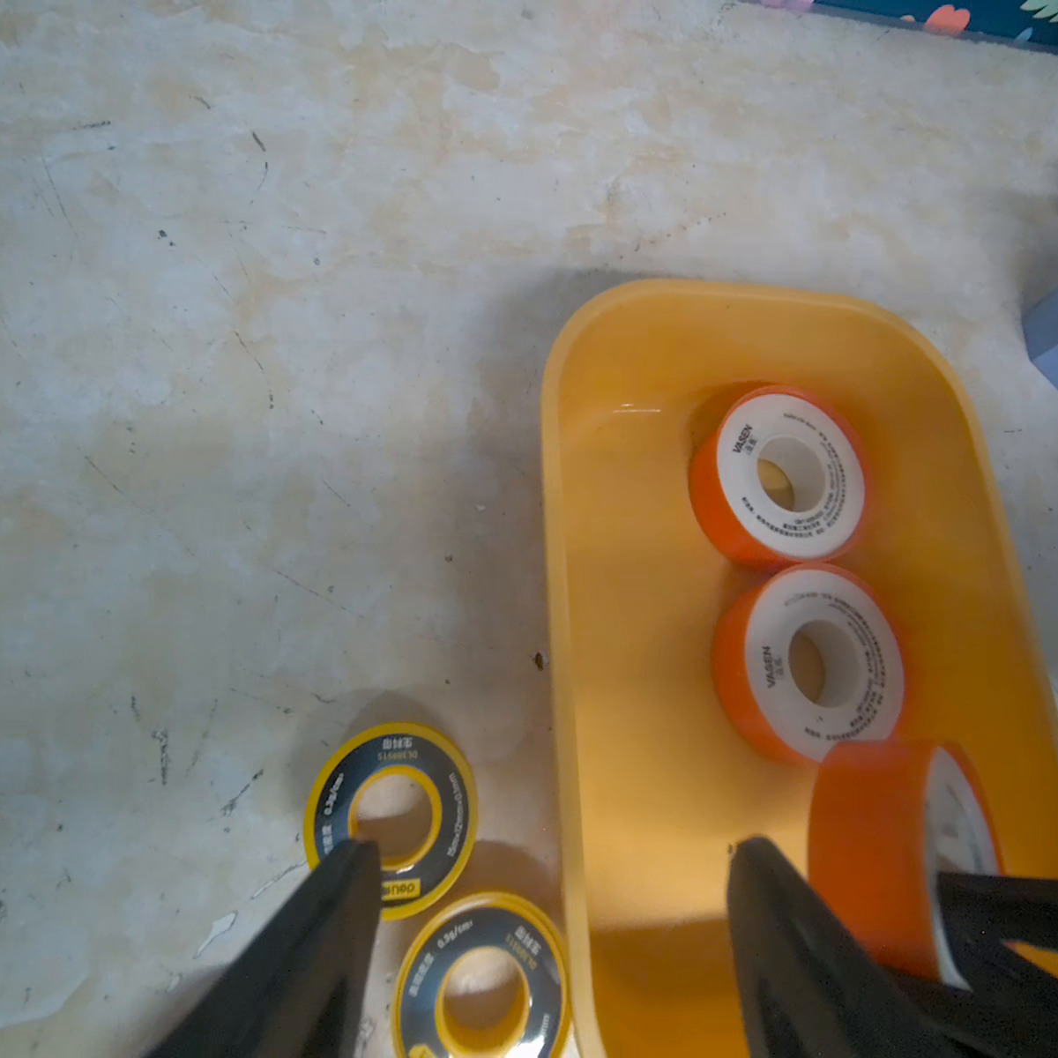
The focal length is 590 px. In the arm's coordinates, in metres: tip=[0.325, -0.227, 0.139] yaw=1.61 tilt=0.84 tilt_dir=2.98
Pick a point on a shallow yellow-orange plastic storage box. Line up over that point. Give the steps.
Shallow yellow-orange plastic storage box: at (671, 791)
Where the gripper would land: (497, 807)
Offset right in the picture: about 0.063 m
Offset up in the picture: about 0.005 m
Picture right, in the arm's axes = (cos(yaw), sin(yaw)) = (cos(1.61), sin(1.61)) = (-0.039, 0.999)
Picture up, in the arm's axes = (-sin(yaw), cos(yaw)) = (-0.999, -0.039)
Move = offset right * picture right + offset up * picture up = 0.063 * (-0.039, 0.999) + 0.005 * (-0.999, -0.039) = (-0.007, 0.063) m
Goal = tip + move = (0.325, -0.227) + (-0.007, 0.063) = (0.318, -0.164) m
Length of the move = sqrt((-0.007)^2 + 0.063^2) = 0.063 m
Already lined up (within 0.02 m)? 0.063 >= 0.02, so no
